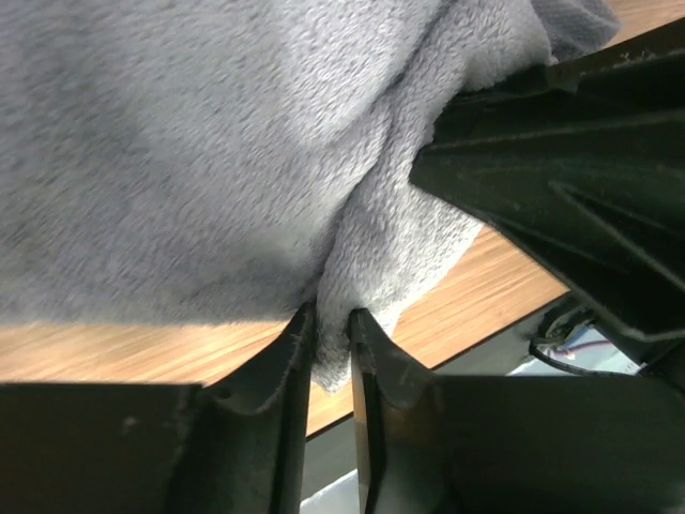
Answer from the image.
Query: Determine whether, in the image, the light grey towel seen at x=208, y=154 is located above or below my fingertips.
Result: above
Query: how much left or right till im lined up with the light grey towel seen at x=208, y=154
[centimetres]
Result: 2.8 left
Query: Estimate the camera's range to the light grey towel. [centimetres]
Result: 9.6
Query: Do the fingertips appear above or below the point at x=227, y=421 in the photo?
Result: above
